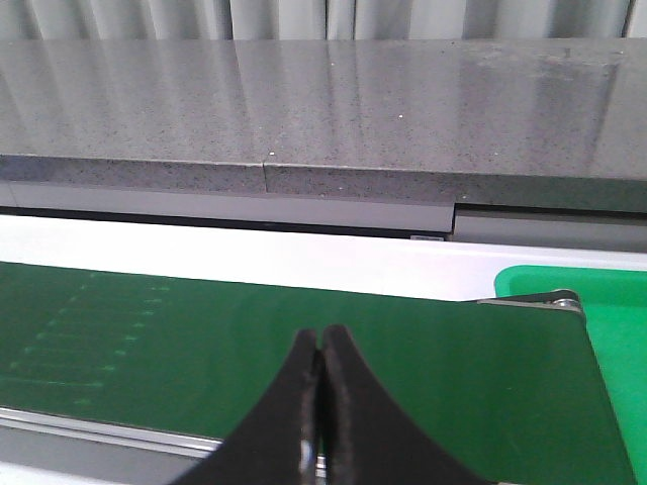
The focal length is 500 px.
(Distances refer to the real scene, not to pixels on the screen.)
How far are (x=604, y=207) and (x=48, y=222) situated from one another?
2.232 feet

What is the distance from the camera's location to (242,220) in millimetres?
644

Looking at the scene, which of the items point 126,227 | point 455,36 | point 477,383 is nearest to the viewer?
point 477,383

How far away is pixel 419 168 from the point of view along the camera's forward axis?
0.56 metres

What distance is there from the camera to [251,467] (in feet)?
0.21

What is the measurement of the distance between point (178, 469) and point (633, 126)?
2.094 ft

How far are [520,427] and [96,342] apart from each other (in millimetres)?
305

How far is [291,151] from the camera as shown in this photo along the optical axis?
609 mm

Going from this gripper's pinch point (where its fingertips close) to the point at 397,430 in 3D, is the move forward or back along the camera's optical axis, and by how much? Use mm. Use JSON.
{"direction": "back", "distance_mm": 44}

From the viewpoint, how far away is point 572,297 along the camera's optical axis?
0.40 meters

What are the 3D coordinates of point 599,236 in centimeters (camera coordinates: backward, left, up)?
(-57.2, -31.9, -0.7)

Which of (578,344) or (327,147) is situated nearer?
(578,344)

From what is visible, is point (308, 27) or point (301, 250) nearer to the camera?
point (301, 250)

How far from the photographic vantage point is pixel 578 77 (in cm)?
80.8

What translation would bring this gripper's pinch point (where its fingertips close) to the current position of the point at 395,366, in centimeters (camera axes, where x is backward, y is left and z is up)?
(-23.3, -5.0, -6.3)

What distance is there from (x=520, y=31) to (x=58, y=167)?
0.95m

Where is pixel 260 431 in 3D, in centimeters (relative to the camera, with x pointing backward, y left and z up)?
(-7.2, 0.9, -2.9)

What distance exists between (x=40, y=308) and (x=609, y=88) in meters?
0.80

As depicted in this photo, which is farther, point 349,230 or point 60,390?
point 349,230

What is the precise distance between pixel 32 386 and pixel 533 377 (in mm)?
343

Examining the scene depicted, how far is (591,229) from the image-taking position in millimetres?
569

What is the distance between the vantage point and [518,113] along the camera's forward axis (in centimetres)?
68.2

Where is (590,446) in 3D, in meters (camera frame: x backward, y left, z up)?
(-0.293, -0.158, -0.126)

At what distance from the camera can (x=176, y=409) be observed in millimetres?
328

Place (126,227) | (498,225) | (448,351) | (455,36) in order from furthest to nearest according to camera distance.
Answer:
(455,36) → (126,227) → (498,225) → (448,351)

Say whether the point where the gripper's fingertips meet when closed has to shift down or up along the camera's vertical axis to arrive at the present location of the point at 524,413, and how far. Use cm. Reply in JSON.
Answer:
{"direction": "down", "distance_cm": 8.2}

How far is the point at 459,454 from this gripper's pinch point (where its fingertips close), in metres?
0.22
